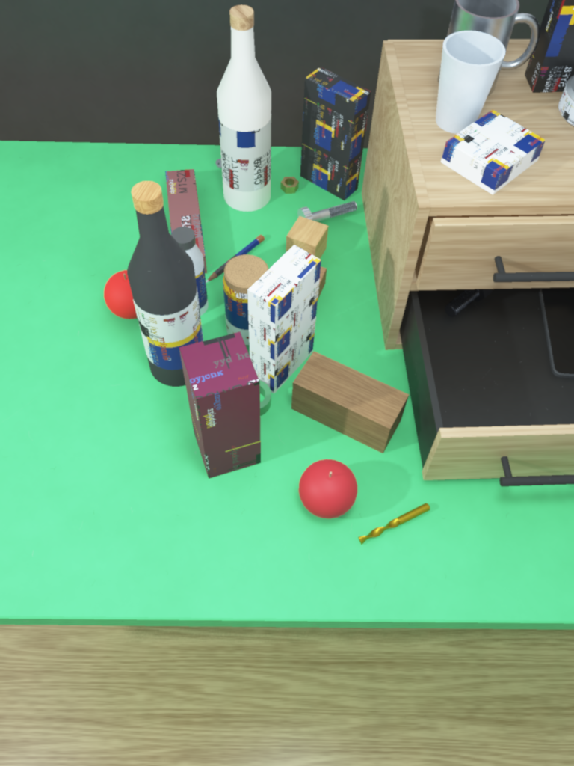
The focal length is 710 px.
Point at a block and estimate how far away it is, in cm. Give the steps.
Pixel: (308, 236)
Edges: (288, 233), (326, 240)
Size in pixels = √((326 − 288)² + (240 − 233)²) = 39 px
Actual size ≈ 5.7 cm
Distance = focal length × actual size / size in pixels = 710 × 5.7 / 39 = 103.8 cm
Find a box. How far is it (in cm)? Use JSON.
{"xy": [223, 402], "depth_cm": 73.7}
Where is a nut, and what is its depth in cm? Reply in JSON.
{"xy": [289, 182], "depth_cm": 115.9}
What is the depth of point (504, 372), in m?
0.947
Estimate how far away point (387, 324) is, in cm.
96.1
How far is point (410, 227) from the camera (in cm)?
80.6
